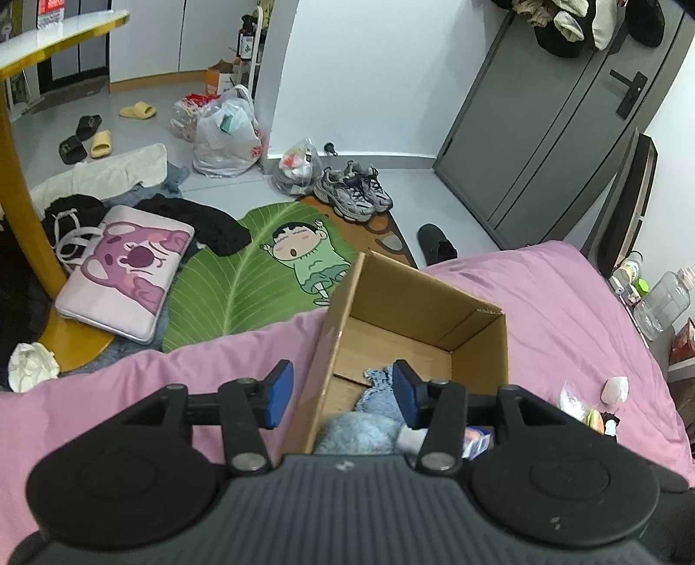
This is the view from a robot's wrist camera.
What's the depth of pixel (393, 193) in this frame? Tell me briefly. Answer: That's 133.7 centimetres.
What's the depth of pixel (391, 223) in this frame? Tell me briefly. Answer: That's 118.7 centimetres.
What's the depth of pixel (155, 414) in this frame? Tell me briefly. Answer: That's 8.0 centimetres.
